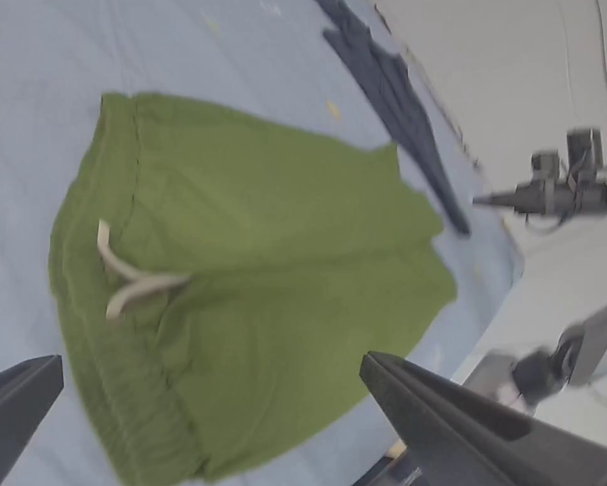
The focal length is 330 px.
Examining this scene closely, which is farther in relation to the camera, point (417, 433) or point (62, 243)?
point (62, 243)

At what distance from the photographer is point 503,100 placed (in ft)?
2.971

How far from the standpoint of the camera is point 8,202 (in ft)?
0.506

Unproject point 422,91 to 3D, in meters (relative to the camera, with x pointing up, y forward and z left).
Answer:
(0.446, 0.954, -0.384)

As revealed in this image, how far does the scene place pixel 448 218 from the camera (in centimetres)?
65.2

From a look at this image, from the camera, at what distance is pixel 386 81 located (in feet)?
2.329

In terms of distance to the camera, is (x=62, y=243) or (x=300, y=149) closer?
(x=62, y=243)

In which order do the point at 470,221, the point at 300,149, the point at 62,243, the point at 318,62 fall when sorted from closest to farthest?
the point at 62,243 → the point at 300,149 → the point at 318,62 → the point at 470,221

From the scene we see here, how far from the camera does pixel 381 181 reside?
1.466 ft

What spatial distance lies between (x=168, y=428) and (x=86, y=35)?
343 millimetres

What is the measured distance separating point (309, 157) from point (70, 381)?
302 mm

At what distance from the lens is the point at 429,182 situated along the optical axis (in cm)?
64.6

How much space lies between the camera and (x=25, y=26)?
0.187 m

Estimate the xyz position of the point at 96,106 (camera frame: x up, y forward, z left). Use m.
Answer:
(0.114, 0.221, 0.169)

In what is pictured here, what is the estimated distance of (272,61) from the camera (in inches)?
17.21

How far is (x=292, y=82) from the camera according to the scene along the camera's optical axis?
0.448m

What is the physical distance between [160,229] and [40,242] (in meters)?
0.082

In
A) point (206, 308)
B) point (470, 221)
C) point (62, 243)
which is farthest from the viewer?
point (470, 221)

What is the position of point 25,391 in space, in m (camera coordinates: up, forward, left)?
(-0.041, 0.059, 0.066)

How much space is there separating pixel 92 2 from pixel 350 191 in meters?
0.360

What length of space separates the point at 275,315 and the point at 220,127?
7.10 inches

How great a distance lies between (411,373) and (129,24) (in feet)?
1.293

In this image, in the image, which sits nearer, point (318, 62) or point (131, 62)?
point (131, 62)
